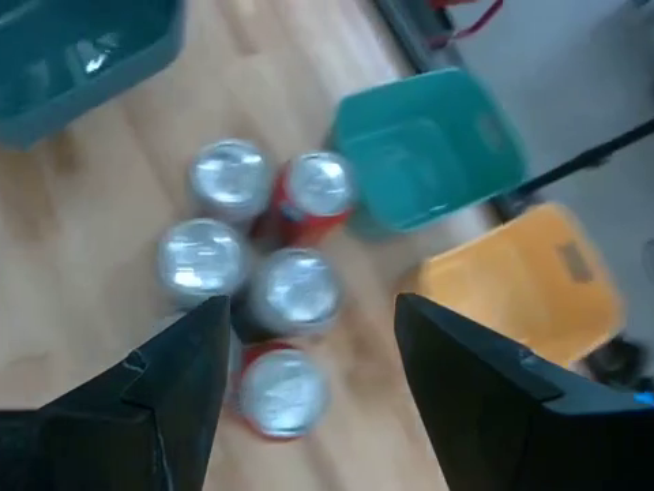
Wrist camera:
1. Please tell me the depth of pixel column 248, row 366 as seen from the camera. Answer in cm.
Approx. 28.5 cm
2. In three-dimensional space, how far apart are pixel column 70, row 348 and pixel column 202, row 390, in cm?
Approx. 33.4 cm
3. Where along the depth axis is pixel column 202, row 390, counting from the camera, in cm?
Approx. 7.8 cm
4. How far from the camera would you say pixel column 638, row 82 is, in cm?
Approx. 230.1 cm
5. Depth check: which is nearer the camera, pixel column 156, row 461 or pixel column 581, row 143?
Pixel column 156, row 461
6. Pixel column 156, row 461 from pixel column 190, row 287, distance, in cm?
Approx. 23.2 cm
